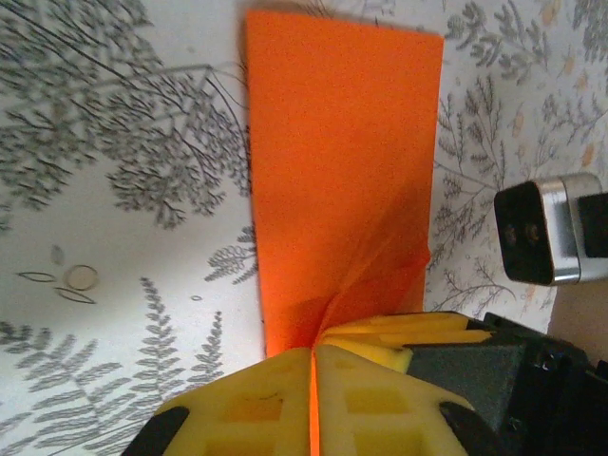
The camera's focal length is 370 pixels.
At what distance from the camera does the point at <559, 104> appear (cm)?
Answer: about 24.4 cm
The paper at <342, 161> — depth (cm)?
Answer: about 14.1 cm
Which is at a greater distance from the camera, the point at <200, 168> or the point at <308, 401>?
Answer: the point at <200, 168>
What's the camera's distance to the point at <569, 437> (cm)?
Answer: about 12.1 cm
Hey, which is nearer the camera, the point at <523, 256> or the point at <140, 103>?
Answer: the point at <140, 103>
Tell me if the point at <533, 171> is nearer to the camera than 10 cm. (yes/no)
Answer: no
